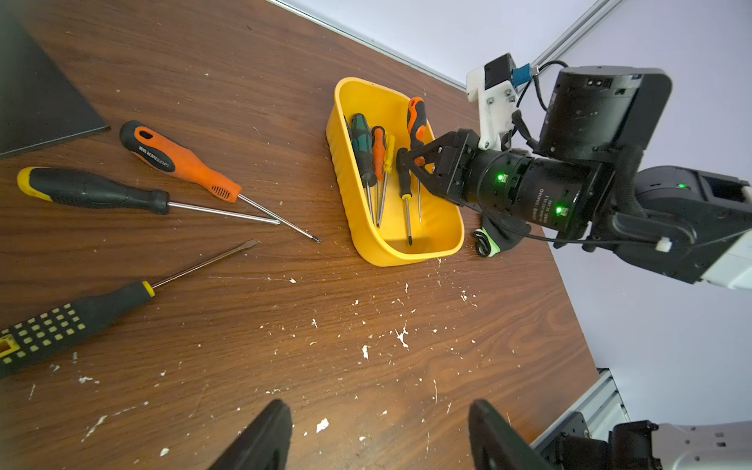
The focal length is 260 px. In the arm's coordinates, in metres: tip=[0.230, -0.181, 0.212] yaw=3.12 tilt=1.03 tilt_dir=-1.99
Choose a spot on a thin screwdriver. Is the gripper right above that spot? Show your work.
Thin screwdriver: pixel (113, 193)
Spot straight below the gripper: (262, 394)
Offset right in the image ≈ -0.146 m
Offset up in the image ≈ 0.142 m
Image right, in the arm's axes = (cos(yaw), sin(yaw)) = (cos(3.12), sin(3.12)) = (-1.000, 0.022)
Image up, in the arm's axes = (-sin(yaw), cos(yaw)) = (-0.022, -1.000)
Move = offset right × image right + offset up × image up = -0.146 × (-1.000, 0.022) + 0.142 × (-0.022, -1.000) = (0.143, -0.145) m
Goal = tip + move = (0.230, -0.181) + (0.143, -0.145) = (0.373, -0.326) m
Distance to move = √(0.143² + (-0.145)²) = 0.204 m
Lined up (within 0.02 m)? 0.204 ≥ 0.02, so no
